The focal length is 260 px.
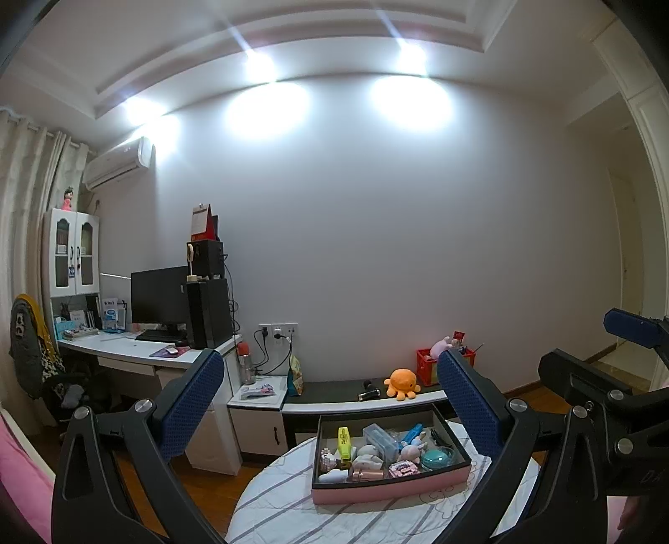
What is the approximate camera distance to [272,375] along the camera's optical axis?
153.2 centimetres

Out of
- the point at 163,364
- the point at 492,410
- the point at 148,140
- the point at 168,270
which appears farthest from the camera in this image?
the point at 148,140

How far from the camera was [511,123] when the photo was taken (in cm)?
145.5

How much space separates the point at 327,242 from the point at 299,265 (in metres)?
0.214

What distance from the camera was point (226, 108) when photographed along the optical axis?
5.096ft

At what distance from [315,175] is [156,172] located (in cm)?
129.2

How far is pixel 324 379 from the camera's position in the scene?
5.054 feet

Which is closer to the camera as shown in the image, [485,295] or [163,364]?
[163,364]

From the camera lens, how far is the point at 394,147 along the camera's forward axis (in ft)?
4.941

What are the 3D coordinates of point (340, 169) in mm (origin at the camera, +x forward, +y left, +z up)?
(1521, -79, 667)

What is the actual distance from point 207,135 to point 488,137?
83.42 inches

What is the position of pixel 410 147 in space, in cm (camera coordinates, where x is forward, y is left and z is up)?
(150.2, -55.0, 84.9)

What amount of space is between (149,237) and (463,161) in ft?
7.681

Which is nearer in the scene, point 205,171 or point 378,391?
point 378,391

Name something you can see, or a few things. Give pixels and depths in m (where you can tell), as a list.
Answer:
- orange plush [402,383]: 1.227 m
- red crate [427,366]: 1.321 m
- yellow stapler [344,445]: 0.422 m
- teal round case [437,458]: 0.361 m
- clear box [381,442]
- blue toy [412,434]: 0.478 m

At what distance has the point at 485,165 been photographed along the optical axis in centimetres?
148.1

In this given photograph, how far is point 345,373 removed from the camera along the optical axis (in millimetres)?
1535

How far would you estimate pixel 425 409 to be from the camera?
1.746 ft
